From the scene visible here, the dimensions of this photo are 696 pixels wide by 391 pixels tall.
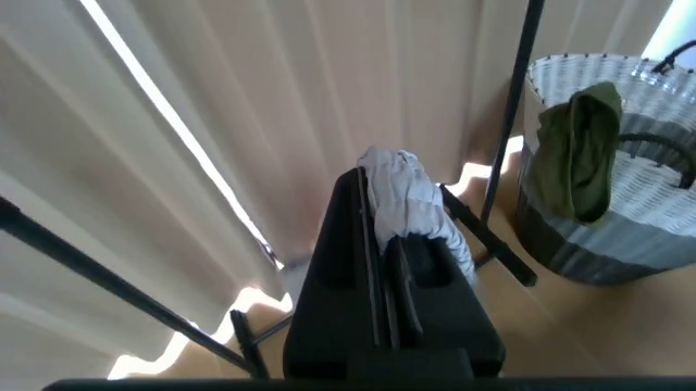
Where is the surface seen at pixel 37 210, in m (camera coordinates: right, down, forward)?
(-0.454, 0.024, 0.520)

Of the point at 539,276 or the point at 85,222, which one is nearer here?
the point at 85,222

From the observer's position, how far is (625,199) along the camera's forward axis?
660mm

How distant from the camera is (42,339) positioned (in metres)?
0.784

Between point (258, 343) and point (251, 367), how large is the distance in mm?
103

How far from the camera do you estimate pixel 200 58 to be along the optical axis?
54.5 cm

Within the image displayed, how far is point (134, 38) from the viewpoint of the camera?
17.49 inches

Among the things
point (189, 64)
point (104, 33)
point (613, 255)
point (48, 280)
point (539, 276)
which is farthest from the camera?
point (539, 276)

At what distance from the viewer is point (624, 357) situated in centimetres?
82.7

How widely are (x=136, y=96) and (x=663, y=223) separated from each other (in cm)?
91.8

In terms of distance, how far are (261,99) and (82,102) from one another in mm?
267

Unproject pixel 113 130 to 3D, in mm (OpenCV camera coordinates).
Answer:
(-364, -100, 555)

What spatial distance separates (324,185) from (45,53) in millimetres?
543

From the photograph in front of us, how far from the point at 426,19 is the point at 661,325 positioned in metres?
0.922

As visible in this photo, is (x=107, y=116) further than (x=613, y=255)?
No

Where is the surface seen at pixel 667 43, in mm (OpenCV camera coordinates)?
(1040, -486, 1144)

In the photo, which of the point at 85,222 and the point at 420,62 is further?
the point at 420,62

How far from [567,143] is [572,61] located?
322mm

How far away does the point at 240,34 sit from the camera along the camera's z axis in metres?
0.544

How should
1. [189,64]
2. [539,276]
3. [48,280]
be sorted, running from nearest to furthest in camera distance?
[189,64], [48,280], [539,276]

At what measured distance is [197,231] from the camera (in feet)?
2.611

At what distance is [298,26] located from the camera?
22.52 inches

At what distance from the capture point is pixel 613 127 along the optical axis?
582 mm
